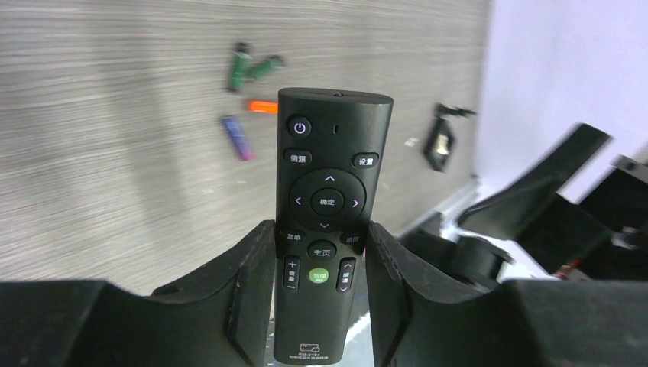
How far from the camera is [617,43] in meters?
0.558

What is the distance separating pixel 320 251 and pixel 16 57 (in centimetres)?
20.6

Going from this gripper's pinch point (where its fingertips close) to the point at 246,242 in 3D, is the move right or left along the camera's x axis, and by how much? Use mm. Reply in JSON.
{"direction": "left", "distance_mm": 23}

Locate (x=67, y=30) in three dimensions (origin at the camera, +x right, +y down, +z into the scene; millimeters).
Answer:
(-156, -94, 198)

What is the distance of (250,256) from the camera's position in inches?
3.82

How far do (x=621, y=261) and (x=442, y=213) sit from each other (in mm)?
457

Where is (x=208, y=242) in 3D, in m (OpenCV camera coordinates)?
(-0.106, 0.053, 0.301)

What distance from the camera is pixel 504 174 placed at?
74.6cm

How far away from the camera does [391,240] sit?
0.113 metres

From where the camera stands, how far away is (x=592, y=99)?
1.975ft

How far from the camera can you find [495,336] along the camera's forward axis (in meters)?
0.036

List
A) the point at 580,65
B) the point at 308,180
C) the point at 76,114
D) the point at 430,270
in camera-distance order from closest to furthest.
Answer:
the point at 430,270 → the point at 308,180 → the point at 76,114 → the point at 580,65

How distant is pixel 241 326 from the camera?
0.075 m

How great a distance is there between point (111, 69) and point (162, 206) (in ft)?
0.345

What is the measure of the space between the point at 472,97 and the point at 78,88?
2.168ft

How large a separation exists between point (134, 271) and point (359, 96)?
23.6cm

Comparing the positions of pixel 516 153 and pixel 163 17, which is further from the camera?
pixel 516 153

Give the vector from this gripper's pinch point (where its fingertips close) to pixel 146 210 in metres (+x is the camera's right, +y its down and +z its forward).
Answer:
(-0.135, 0.002, 0.106)

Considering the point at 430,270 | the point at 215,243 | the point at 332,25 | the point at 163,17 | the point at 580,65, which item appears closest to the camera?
the point at 430,270

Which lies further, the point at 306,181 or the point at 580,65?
the point at 580,65

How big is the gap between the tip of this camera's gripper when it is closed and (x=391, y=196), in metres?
0.386

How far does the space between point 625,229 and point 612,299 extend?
25.6cm

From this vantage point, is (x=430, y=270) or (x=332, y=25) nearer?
(x=430, y=270)

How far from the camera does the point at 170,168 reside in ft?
0.860

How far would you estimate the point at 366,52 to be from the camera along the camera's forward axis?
40.2 centimetres

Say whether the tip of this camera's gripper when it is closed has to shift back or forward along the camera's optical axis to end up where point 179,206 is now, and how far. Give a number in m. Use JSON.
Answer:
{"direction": "forward", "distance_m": 0.124}

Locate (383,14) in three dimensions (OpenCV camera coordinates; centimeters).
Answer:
(7.5, -21.2, 41.1)
